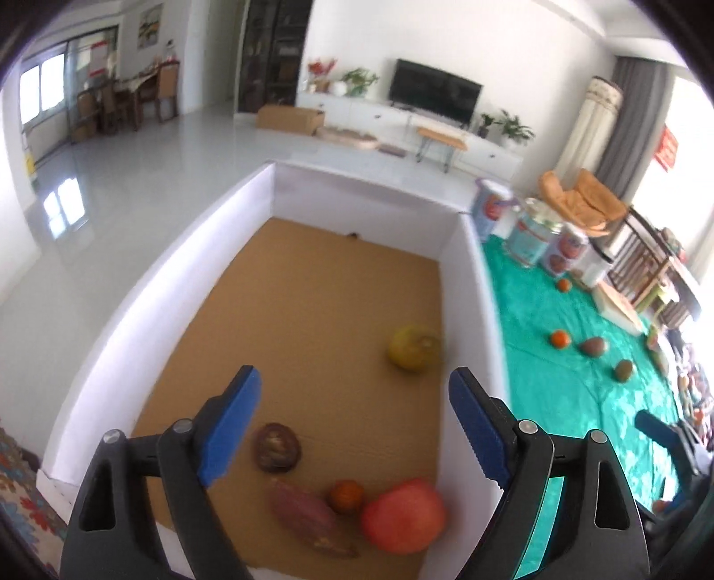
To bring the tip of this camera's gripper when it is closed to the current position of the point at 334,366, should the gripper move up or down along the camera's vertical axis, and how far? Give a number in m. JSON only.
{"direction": "down", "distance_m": 0.037}

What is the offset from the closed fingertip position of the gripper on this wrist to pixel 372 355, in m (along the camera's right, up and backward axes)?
(0.021, -0.029, -0.158)

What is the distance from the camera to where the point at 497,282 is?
1.424ft

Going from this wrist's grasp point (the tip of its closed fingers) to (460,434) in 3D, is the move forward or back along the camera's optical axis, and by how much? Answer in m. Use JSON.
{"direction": "forward", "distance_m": 0.072}

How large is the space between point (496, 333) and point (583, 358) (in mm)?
325

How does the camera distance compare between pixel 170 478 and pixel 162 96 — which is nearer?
pixel 170 478

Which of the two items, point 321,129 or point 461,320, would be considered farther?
point 321,129

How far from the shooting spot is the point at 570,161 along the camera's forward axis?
183.7cm

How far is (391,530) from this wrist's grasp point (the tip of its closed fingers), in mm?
125

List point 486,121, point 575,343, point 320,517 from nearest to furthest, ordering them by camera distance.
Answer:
point 320,517 < point 575,343 < point 486,121

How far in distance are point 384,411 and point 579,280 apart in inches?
23.30

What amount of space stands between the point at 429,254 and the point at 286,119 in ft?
8.185

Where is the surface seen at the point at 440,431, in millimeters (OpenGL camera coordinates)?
(86, -135, -241)

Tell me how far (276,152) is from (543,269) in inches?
82.03

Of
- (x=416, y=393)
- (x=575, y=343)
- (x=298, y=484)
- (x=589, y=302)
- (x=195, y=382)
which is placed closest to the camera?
(x=298, y=484)

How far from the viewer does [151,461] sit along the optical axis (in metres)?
0.053

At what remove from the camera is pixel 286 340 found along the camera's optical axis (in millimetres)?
281

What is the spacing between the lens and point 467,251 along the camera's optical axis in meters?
0.307

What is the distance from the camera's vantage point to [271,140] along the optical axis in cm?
213.1

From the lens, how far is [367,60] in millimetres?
1984

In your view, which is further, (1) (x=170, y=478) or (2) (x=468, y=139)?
(2) (x=468, y=139)

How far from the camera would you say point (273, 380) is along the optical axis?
24.8 cm

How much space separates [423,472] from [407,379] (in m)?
0.100

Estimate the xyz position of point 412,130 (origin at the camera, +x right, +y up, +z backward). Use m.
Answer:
(0.568, 1.586, -2.268)

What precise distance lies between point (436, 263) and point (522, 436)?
37.2 cm

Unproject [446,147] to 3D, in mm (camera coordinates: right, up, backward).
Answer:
(889, 1419, -2272)

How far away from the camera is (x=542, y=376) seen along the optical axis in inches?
12.33
